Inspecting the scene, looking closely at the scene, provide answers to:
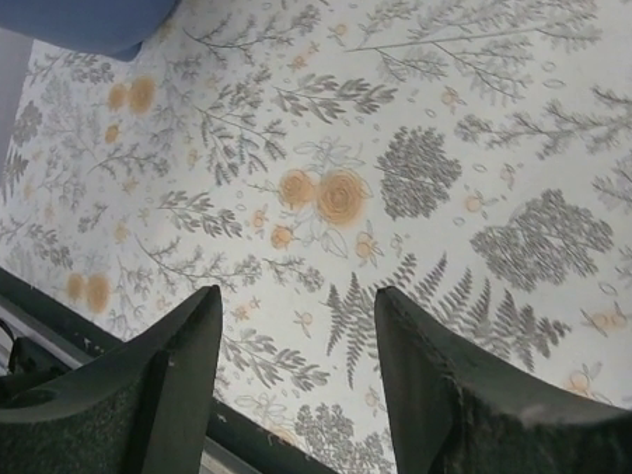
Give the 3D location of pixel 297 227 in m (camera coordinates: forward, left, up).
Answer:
(0.413, 0.014, 0.007)

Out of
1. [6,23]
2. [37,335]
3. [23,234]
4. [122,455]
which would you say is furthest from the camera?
[23,234]

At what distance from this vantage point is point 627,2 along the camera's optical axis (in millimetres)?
303

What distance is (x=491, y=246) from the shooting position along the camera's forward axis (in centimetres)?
33.2

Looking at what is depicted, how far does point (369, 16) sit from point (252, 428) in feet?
1.06

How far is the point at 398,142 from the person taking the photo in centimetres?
37.3

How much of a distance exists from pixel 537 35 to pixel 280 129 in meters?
0.20

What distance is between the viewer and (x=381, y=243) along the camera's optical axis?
0.37 metres

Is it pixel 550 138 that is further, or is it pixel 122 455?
pixel 550 138

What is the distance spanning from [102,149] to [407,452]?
0.53m

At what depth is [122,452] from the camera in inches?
2.76

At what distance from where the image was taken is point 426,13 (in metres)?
0.37

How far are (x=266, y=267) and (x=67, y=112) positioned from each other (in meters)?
0.34

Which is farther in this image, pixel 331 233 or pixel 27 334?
pixel 27 334

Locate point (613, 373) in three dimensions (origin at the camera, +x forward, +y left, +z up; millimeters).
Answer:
(290, -155, -72)

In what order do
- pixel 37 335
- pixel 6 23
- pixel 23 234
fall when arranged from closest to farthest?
pixel 6 23 → pixel 37 335 → pixel 23 234

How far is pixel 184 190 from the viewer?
487mm

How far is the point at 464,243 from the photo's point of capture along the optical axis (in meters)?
0.34

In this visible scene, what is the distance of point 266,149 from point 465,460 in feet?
1.26

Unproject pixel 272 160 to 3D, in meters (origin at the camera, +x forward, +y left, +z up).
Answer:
(0.434, 0.035, 0.061)

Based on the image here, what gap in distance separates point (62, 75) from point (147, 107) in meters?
0.17

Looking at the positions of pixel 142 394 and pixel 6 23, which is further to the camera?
pixel 6 23

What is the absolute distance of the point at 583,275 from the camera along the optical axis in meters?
0.30
